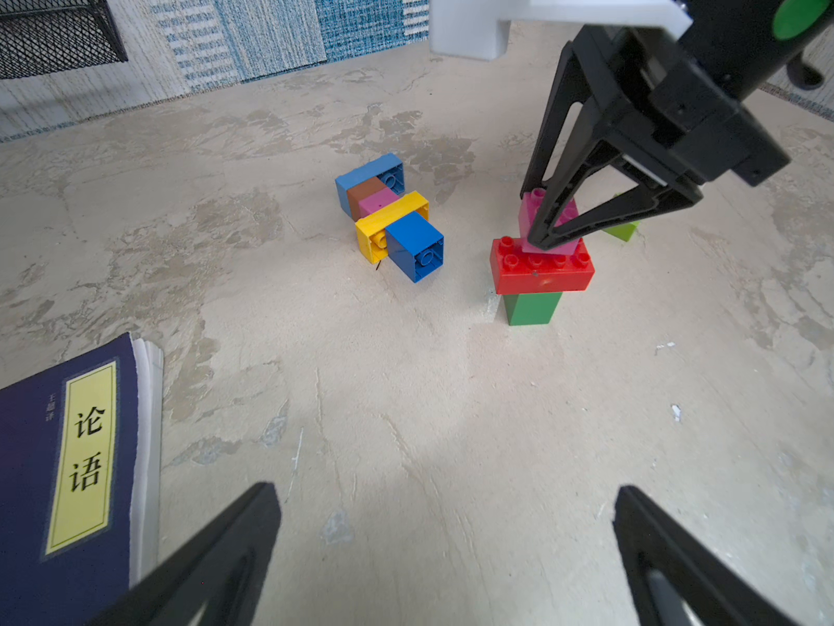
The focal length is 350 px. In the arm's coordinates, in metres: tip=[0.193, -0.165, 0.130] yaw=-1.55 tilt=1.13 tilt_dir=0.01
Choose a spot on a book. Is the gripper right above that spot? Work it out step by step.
Book: at (65, 433)
Going straight down, the gripper lands at: (445, 547)
Error right in the picture ≈ -0.217 m
Error up in the picture ≈ 0.050 m
Picture right, in the arm's axes = (cos(yaw), sin(yaw)) = (cos(-1.55), sin(-1.55)) = (0.021, -1.000)
Picture up, in the arm's axes = (-sin(yaw), cos(yaw)) = (1.000, 0.021)
Move = error right · picture right + error up · picture up = -0.217 · (0.021, -1.000) + 0.050 · (1.000, 0.021) = (0.045, 0.218) m
Goal = tip + move = (0.193, -0.165) + (0.045, 0.218) = (0.238, 0.053) m
Length of the move = √(0.045² + 0.218²) = 0.223 m
Lined up (within 0.02 m)? 0.223 ≥ 0.02, so no
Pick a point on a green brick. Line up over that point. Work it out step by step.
Green brick: at (530, 307)
Going straight down, the gripper lands at: (445, 547)
Error right in the picture ≈ 0.060 m
Error up in the picture ≈ 0.132 m
Picture right, in the arm's axes = (cos(yaw), sin(yaw)) = (cos(-1.55), sin(-1.55)) = (0.021, -1.000)
Picture up, in the arm's axes = (-sin(yaw), cos(yaw)) = (1.000, 0.021)
Move = error right · picture right + error up · picture up = 0.060 · (0.021, -1.000) + 0.132 · (1.000, 0.021) = (0.133, -0.057) m
Goal = tip + move = (0.193, -0.165) + (0.133, -0.057) = (0.326, -0.222) m
Length of the move = √(0.133² + (-0.057)²) = 0.145 m
Lined up before the move (within 0.02 m)? 0.145 ≥ 0.02, so no
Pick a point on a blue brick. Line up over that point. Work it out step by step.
Blue brick: at (416, 244)
Going straight down, the gripper lands at: (445, 547)
Error right in the picture ≈ -0.023 m
Error up in the picture ≈ 0.179 m
Picture right, in the arm's axes = (cos(yaw), sin(yaw)) = (cos(-1.55), sin(-1.55)) = (0.021, -1.000)
Picture up, in the arm's axes = (-sin(yaw), cos(yaw)) = (1.000, 0.021)
Move = error right · picture right + error up · picture up = -0.023 · (0.021, -1.000) + 0.179 · (1.000, 0.021) = (0.179, 0.027) m
Goal = tip + move = (0.193, -0.165) + (0.179, 0.027) = (0.372, -0.138) m
Length of the move = √(0.179² + 0.027²) = 0.181 m
Lined up before the move (within 0.02 m)? 0.181 ≥ 0.02, so no
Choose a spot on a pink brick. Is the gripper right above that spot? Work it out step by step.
Pink brick: at (384, 196)
Going straight down, the gripper lands at: (445, 547)
Error right in the picture ≈ -0.052 m
Error up in the picture ≈ 0.230 m
Picture right, in the arm's axes = (cos(yaw), sin(yaw)) = (cos(-1.55), sin(-1.55)) = (0.021, -1.000)
Picture up, in the arm's axes = (-sin(yaw), cos(yaw)) = (1.000, 0.021)
Move = error right · picture right + error up · picture up = -0.052 · (0.021, -1.000) + 0.230 · (1.000, 0.021) = (0.229, 0.057) m
Goal = tip + move = (0.193, -0.165) + (0.229, 0.057) = (0.422, -0.108) m
Length of the move = √(0.229² + 0.057²) = 0.236 m
Lined up (within 0.02 m)? 0.236 ≥ 0.02, so no
